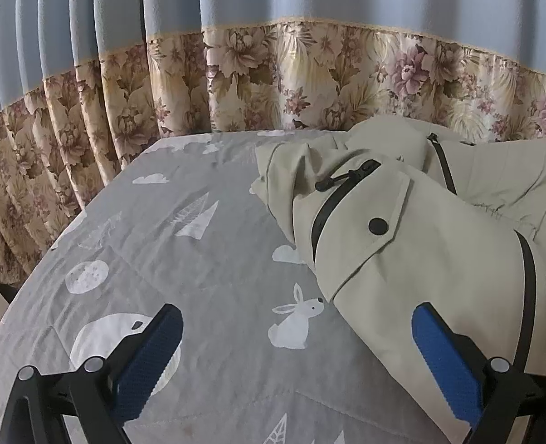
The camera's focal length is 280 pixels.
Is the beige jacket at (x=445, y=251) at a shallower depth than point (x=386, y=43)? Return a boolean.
true
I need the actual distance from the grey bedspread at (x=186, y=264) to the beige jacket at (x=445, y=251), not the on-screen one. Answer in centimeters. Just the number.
24.0
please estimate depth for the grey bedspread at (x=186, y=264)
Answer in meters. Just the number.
0.278
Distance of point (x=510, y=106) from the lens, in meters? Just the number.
0.460
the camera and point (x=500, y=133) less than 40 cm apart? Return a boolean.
false
